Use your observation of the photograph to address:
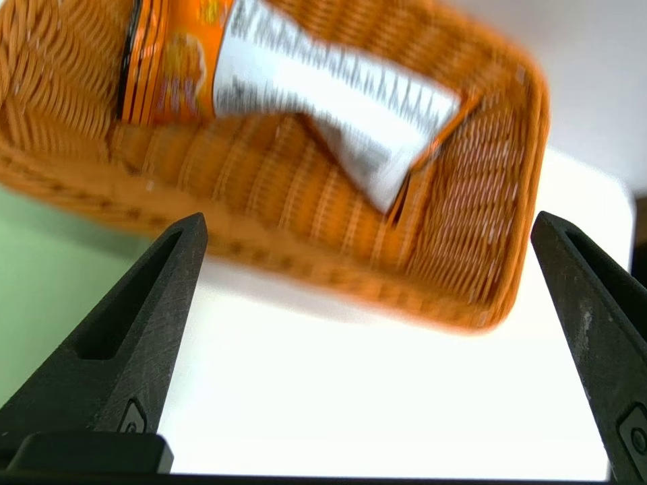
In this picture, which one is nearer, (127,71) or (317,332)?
(127,71)

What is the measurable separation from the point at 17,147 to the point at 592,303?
224 mm

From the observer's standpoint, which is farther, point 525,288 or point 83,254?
point 525,288

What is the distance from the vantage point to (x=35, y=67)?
212 millimetres

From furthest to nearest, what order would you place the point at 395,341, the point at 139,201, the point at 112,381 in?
the point at 395,341 > the point at 139,201 > the point at 112,381

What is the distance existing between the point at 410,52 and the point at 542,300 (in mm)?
230

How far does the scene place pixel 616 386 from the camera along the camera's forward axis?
80 mm

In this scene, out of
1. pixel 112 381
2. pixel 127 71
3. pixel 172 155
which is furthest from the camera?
pixel 172 155

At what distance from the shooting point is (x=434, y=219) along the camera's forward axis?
1.067 feet

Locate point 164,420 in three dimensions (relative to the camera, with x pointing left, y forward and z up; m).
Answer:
(0.097, 0.267, -0.109)

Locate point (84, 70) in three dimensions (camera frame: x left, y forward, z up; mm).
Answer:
(134, 247, 97)

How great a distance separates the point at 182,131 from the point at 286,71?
88 millimetres

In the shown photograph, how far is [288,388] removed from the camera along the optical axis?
29.2 cm

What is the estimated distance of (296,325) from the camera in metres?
0.301

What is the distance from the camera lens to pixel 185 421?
270 millimetres

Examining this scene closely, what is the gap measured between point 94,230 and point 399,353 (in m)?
0.222

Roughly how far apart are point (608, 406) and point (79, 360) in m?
0.097

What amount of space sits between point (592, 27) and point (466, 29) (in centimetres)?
7.7

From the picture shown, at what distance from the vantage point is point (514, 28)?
0.931 ft

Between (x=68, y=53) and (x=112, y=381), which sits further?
(x=68, y=53)

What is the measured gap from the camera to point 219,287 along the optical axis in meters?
0.290

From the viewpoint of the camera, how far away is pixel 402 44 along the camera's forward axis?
0.975ft

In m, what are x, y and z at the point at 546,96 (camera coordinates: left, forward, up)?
(-0.149, 0.288, 0.097)
